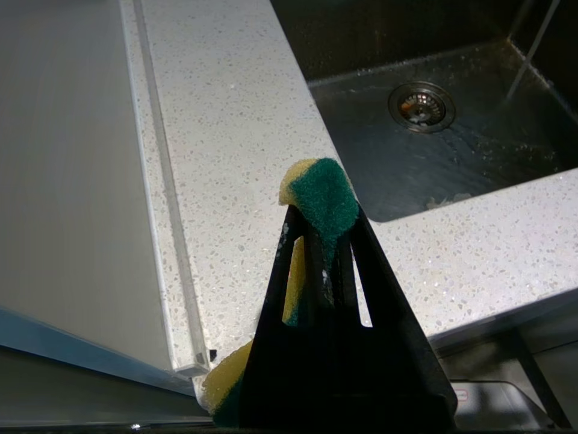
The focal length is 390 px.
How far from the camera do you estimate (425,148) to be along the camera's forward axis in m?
0.671

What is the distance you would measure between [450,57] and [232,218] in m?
0.630

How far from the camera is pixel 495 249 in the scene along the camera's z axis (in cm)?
33.5

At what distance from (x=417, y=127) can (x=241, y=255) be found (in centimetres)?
48.4

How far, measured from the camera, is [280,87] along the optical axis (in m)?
0.427

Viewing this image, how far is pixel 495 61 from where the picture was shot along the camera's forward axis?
2.484 feet

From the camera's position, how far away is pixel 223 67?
438mm

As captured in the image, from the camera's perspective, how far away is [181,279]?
0.942ft

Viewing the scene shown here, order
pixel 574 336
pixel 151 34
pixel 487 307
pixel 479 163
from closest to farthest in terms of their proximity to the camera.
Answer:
1. pixel 487 307
2. pixel 151 34
3. pixel 479 163
4. pixel 574 336

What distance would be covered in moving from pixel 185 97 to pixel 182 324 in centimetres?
25.3

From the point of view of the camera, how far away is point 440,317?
31.0 cm

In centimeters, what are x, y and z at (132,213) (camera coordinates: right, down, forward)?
(-10.7, -0.2, 26.4)

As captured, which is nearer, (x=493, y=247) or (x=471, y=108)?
(x=493, y=247)

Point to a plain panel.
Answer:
(17, 181)

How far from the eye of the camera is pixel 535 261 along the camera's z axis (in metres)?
0.329

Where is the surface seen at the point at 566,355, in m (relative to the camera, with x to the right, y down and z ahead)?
(0.665, 0.332, 0.918)

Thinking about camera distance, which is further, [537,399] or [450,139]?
[537,399]

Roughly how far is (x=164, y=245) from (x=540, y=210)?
32.9 centimetres
